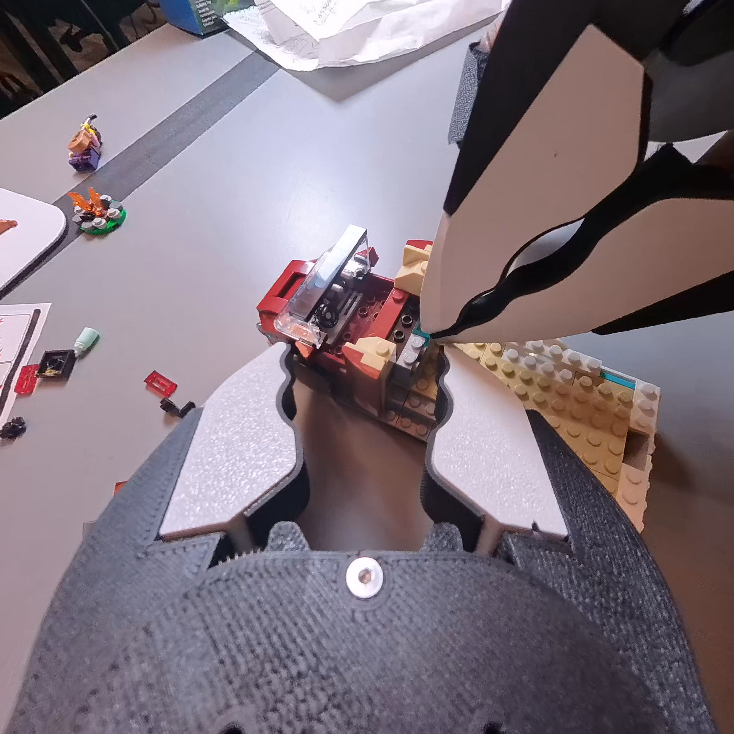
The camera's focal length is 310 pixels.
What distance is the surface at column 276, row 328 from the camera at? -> 130 millimetres
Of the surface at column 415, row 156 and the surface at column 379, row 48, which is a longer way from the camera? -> The surface at column 379, row 48
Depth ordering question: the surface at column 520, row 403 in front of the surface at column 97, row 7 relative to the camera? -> Yes
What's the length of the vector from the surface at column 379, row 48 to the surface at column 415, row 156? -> 139 millimetres
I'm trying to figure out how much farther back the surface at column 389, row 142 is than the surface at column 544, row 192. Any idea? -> 177 millimetres
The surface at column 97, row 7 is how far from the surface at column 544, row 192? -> 2202 millimetres
